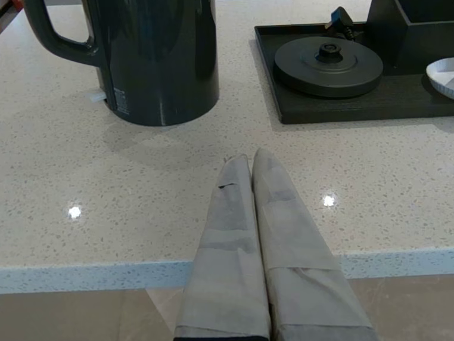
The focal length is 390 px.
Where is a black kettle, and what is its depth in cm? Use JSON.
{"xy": [149, 48], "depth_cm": 36.9}
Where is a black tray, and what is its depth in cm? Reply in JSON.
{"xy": [406, 98], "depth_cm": 46.9}
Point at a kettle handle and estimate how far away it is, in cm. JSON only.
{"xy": [78, 51], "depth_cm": 36.3}
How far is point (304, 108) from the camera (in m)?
0.455
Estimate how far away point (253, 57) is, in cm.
55.7
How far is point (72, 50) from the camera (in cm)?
35.9
